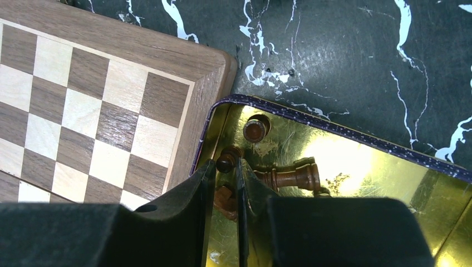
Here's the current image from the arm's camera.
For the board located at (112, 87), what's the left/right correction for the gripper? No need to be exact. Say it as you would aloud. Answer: left eight centimetres
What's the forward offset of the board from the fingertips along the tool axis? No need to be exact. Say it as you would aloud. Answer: five centimetres
